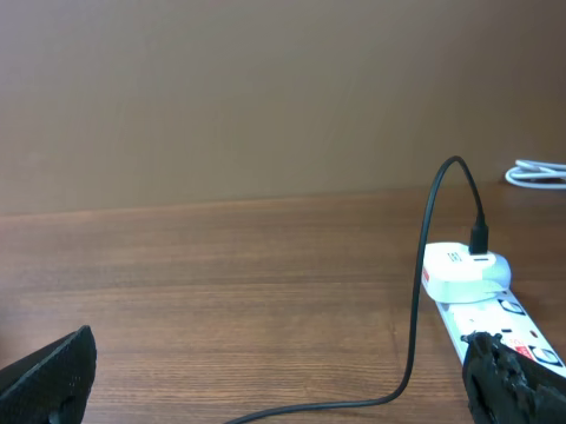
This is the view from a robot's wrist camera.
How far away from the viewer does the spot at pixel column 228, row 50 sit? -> ~53.5 cm.
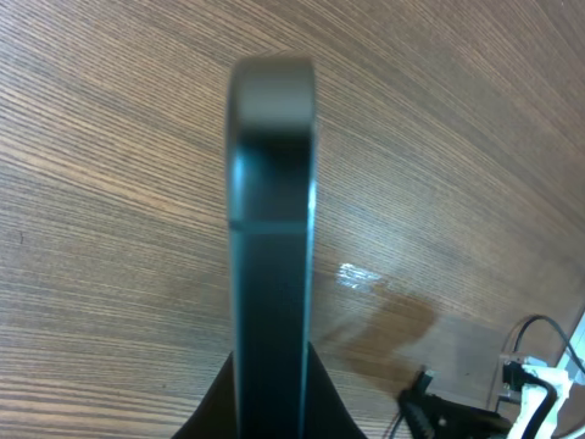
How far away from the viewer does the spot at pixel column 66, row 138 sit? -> ~21.1 cm.
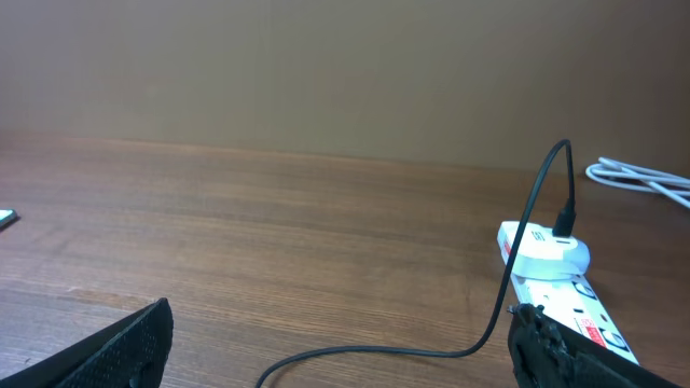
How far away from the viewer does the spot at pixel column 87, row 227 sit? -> ~41.5 cm.
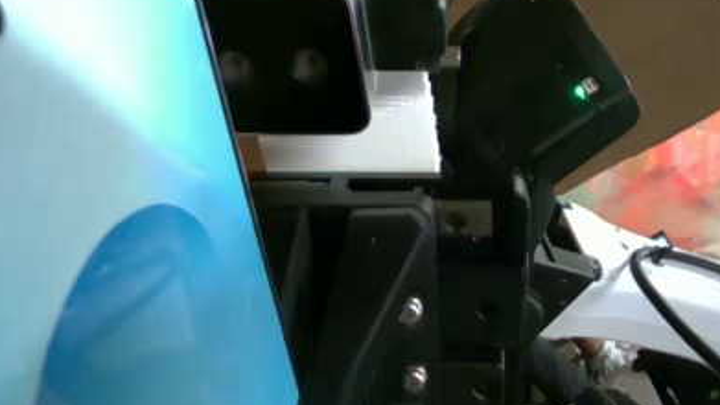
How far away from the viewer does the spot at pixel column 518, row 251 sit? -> ~16.6 cm.
